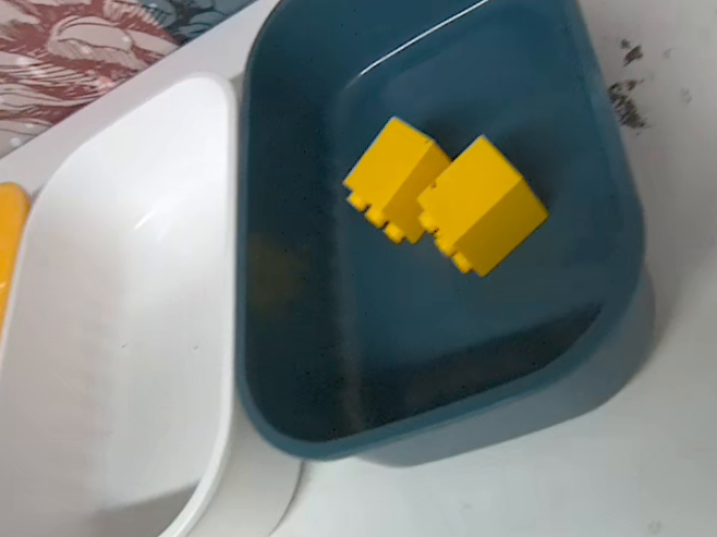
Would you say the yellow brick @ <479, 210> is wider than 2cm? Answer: Yes
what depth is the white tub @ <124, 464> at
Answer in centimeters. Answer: 39.5cm
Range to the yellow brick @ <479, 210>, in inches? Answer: 11.8in
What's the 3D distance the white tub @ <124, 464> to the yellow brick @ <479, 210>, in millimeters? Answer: 238mm
